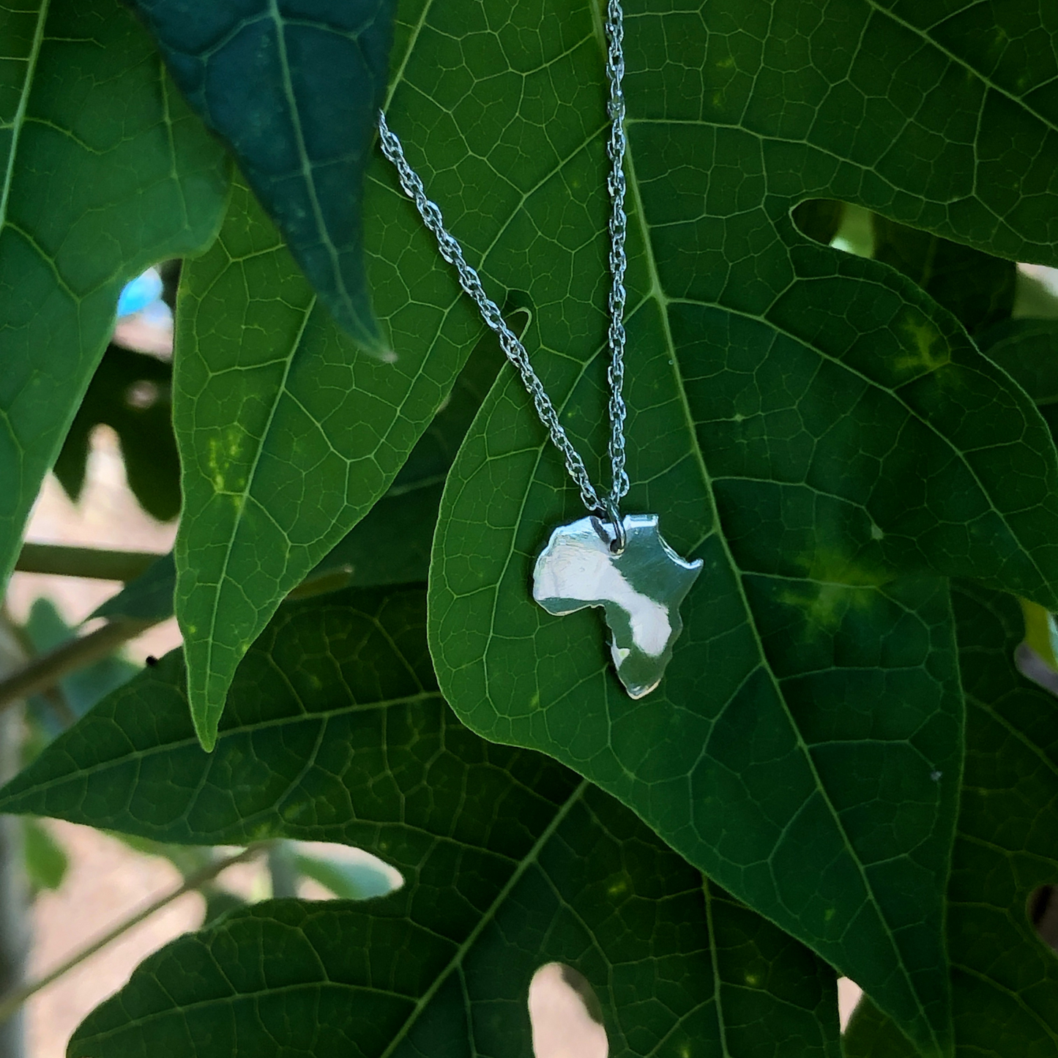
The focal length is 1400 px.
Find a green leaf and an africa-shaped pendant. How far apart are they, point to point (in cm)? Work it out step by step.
Green leaf: at (288, 427), depth: about 14.2 cm
Africa-shaped pendant: at (619, 591), depth: about 15.4 cm
Difference across the image: about 3.8 cm
Depth difference = 15.4 - 14.2 = 1.2 cm
Straight-line distance = sqrt(difference across the image^2 + depth difference^2) = sqrt(3.8^2 + 1.2^2) = 4.0 cm
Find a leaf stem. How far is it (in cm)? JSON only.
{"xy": [83, 562], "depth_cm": 21.3}
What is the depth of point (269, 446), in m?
0.142
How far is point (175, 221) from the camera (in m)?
0.129
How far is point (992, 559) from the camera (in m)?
0.148
